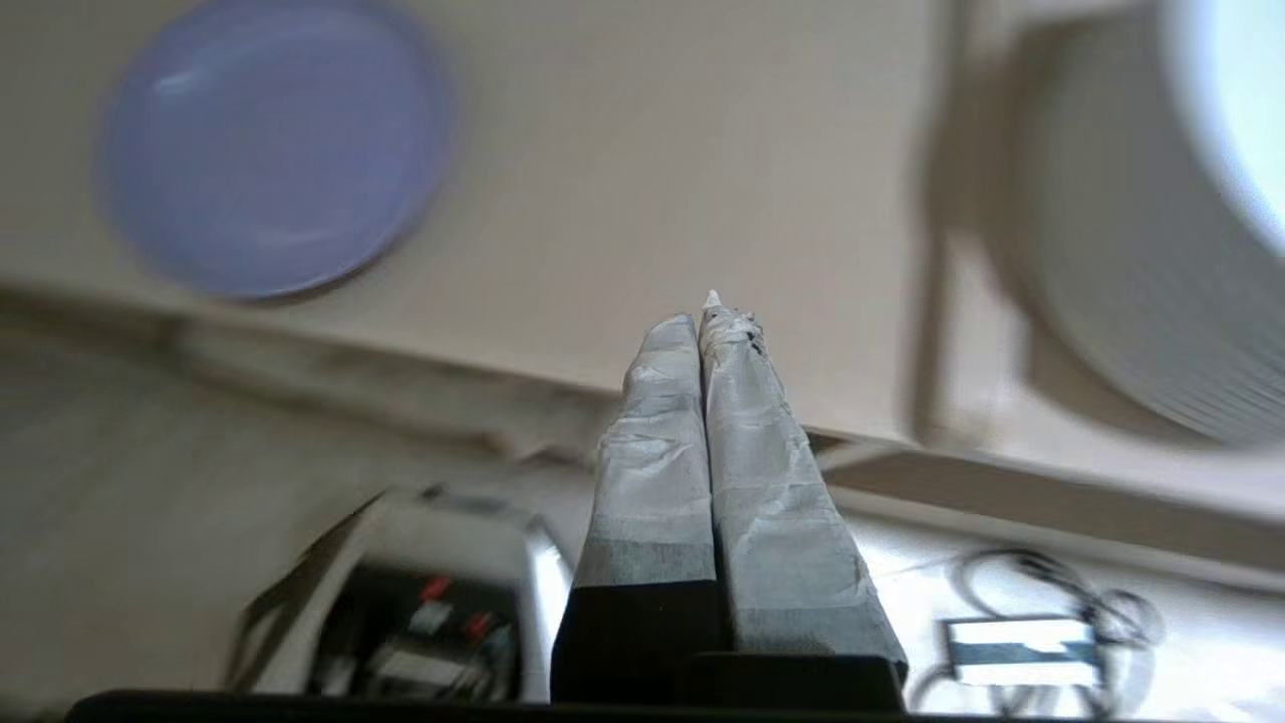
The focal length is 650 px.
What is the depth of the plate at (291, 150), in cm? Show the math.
Real size ≈ 19.1 cm
Edges: (97, 150), (451, 150)
Size in pixels = 451 − 97 = 354 px
Distance from the camera = focal length × real size ÷ size in pixels = 650 × 19.1 ÷ 354 = 35.1 cm
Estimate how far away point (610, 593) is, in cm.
7.9
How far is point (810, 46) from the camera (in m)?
0.349
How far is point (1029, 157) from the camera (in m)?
0.297
